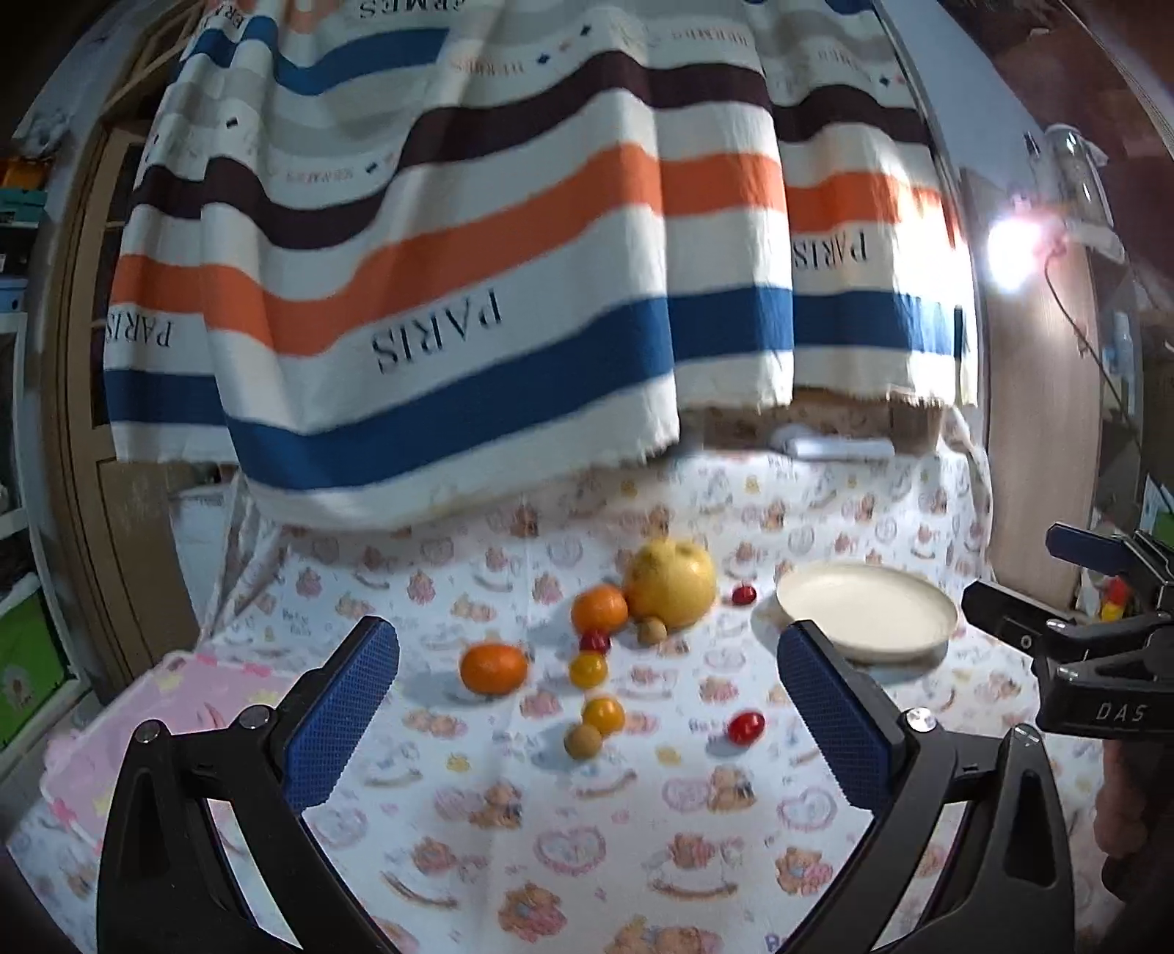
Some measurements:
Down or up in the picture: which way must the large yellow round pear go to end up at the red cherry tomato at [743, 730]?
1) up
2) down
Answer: 2)
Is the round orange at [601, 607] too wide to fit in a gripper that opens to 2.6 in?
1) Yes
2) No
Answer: 2)
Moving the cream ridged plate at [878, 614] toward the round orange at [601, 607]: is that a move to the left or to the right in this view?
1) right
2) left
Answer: 2)
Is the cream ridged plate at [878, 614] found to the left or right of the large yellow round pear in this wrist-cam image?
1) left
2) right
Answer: 2)
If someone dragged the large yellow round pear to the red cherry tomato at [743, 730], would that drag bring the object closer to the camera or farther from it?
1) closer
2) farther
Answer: 1)
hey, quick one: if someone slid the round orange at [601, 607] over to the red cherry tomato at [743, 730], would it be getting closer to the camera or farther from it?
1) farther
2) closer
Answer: 2)
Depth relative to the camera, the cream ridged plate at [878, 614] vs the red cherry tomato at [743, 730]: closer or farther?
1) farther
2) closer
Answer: 1)
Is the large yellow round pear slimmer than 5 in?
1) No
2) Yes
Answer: 2)
